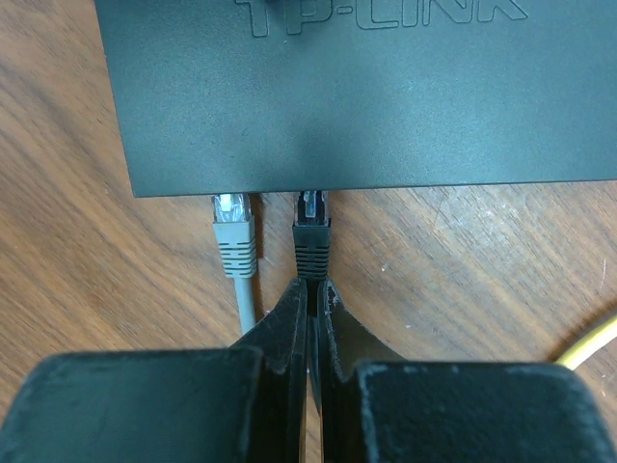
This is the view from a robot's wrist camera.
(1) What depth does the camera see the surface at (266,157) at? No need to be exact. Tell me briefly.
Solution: I'd say 11 cm.
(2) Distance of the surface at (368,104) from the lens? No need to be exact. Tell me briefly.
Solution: I'd say 11 cm.
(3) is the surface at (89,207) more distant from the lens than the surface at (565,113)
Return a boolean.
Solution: True
